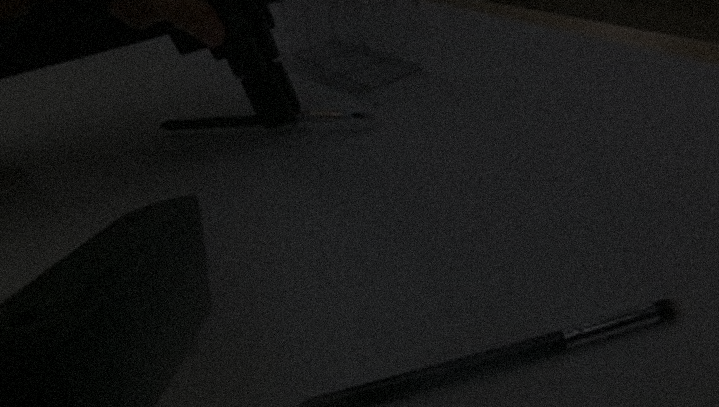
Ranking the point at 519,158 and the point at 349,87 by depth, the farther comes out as the point at 349,87.
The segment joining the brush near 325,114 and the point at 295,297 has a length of 17 cm.
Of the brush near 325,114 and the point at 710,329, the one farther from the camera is the brush near 325,114.
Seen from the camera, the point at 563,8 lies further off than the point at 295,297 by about 134 cm.
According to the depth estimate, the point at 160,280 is 8 cm from the camera.
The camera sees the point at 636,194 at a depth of 27 cm.
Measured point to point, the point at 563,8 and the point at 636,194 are 153 cm apart.
